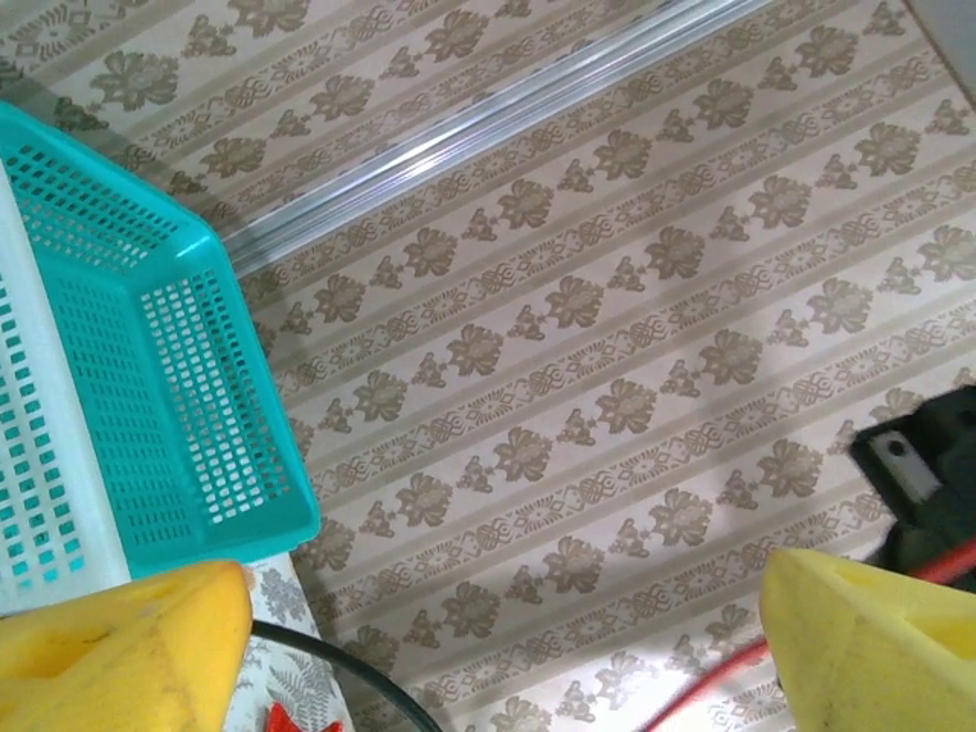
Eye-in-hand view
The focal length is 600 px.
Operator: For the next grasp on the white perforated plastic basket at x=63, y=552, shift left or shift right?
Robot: Confirmed: left.
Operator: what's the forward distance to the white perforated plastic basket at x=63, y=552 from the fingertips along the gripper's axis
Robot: Approx. 0.167 m.
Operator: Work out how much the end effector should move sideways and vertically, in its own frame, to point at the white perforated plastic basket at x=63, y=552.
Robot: You'd move 0.230 m left and 0.153 m down.
